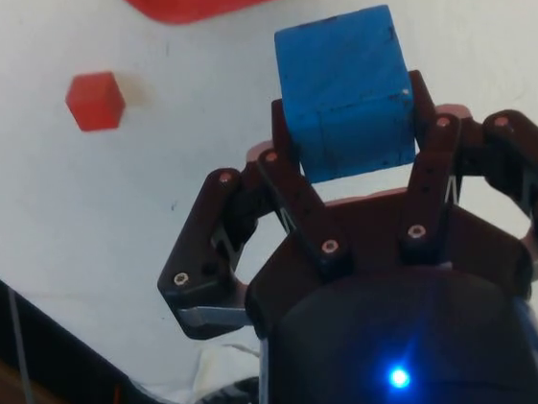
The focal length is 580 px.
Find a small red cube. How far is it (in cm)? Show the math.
Position in the image: (95, 100)
Edges: (67, 104), (123, 98)
Span in the image = √((123 − 67)² + (104 − 98)²) = 56 px
True span ≈ 4.1 cm
Depth = focal length × true span ÷ span in the image = 580 × 4.1 ÷ 56 = 42.5 cm
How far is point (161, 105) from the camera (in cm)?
44.4
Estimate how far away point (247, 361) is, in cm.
74.6
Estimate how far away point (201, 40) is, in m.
0.401
